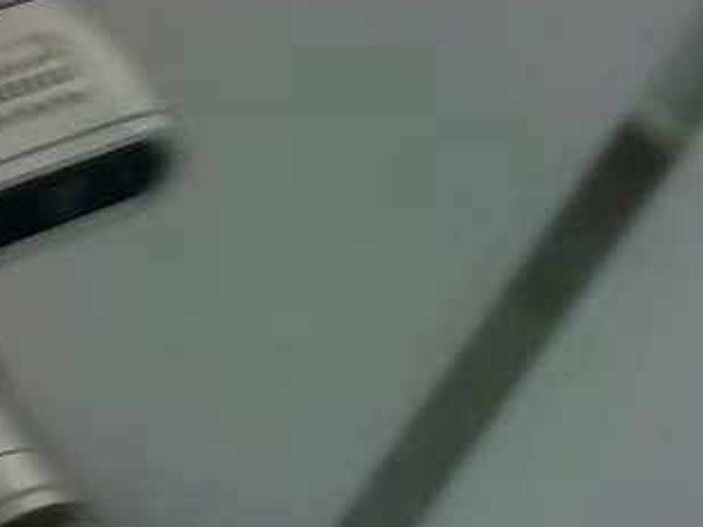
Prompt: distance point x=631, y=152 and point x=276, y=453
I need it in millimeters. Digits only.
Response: 289

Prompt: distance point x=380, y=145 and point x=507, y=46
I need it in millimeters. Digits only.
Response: 96

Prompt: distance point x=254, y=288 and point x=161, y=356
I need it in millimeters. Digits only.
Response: 69

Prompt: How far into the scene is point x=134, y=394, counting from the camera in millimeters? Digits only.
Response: 813

